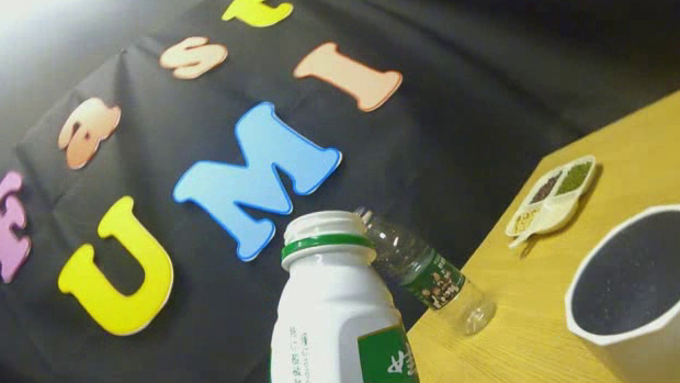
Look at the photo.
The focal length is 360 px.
<question>Any idea how far the spot at x=451, y=57 is from the spot at x=323, y=160?
(a) 455 mm
(b) 980 mm
(c) 310 mm
(d) 668 mm</question>
<answer>a</answer>
<question>Tell me the distance between the spot at x=78, y=136 and the spot at x=659, y=210.
(a) 1180 mm
(b) 642 mm</question>
<answer>a</answer>
<question>In three-dimensional space, how far apart are the spot at x=446, y=374 and the spot at x=591, y=170?
(a) 341 mm
(b) 2143 mm
(c) 1162 mm
(d) 630 mm</question>
<answer>a</answer>
<question>Which is nearest the camera out of the spot at x=364, y=37 and the spot at x=446, y=374?
(a) the spot at x=364, y=37
(b) the spot at x=446, y=374</question>
<answer>b</answer>
<question>is the spot at x=323, y=160 behind the spot at x=659, y=210 depth-wise
(a) Yes
(b) No</question>
<answer>a</answer>
<question>If I'm looking through this camera, how far away is the spot at x=451, y=57?
(a) 188 mm
(b) 310 mm
(c) 844 mm
(d) 512 mm</question>
<answer>c</answer>
<question>Tell me how much more distant the spot at x=78, y=136 is than the spot at x=591, y=170.
(a) 292 mm
(b) 459 mm</question>
<answer>b</answer>
